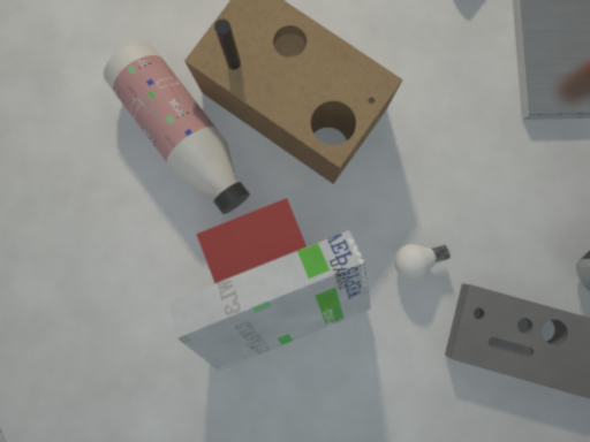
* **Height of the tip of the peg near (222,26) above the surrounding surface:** 5.7 cm
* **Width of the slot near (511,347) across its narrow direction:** 0.9 cm
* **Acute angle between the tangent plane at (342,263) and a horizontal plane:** 27 degrees
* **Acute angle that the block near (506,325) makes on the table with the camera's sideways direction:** 16 degrees
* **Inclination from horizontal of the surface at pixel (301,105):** 0 degrees
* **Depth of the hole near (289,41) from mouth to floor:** 1.3 cm
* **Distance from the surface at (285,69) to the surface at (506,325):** 28.5 cm
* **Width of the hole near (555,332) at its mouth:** 2.2 cm
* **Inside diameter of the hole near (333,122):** 3.6 cm
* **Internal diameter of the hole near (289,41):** 2.7 cm
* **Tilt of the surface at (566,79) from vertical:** 90 degrees
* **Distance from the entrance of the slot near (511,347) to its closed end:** 0.5 cm
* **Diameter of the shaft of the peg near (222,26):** 1.1 cm
